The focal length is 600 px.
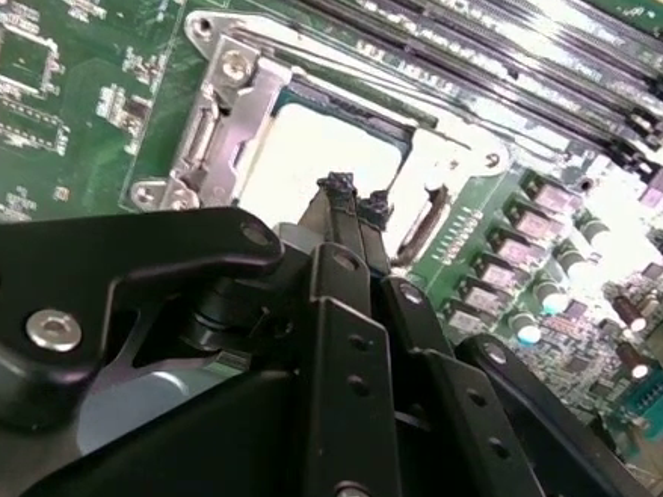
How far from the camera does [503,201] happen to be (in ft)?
0.64

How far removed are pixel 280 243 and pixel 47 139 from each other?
4.21 inches

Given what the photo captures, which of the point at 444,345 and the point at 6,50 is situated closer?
the point at 444,345

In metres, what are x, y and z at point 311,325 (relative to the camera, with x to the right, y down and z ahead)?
(-0.003, 0.012, 0.095)

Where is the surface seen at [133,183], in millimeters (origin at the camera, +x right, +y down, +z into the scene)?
(-63, -21, 189)

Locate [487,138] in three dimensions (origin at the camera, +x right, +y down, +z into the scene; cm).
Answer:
(4.6, -3.3, 18.4)

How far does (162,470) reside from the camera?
0.210 ft

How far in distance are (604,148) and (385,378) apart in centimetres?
13.1

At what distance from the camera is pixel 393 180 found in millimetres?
183

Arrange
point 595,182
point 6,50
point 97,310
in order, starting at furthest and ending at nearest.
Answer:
1. point 595,182
2. point 6,50
3. point 97,310

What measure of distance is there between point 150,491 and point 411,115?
0.14 m

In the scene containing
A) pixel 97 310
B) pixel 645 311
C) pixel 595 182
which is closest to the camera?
pixel 97 310

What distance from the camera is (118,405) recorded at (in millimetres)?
198

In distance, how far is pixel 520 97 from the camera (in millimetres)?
177

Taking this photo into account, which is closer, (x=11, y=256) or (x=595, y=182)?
(x=11, y=256)

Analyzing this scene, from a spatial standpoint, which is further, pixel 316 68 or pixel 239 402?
pixel 316 68

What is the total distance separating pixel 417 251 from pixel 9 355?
14.8cm

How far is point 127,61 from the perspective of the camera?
0.17m

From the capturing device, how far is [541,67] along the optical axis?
172mm

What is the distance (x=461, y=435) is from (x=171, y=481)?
41 millimetres

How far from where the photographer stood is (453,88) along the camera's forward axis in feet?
0.58

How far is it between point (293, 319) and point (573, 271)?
0.409 feet

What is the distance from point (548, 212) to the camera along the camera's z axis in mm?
195
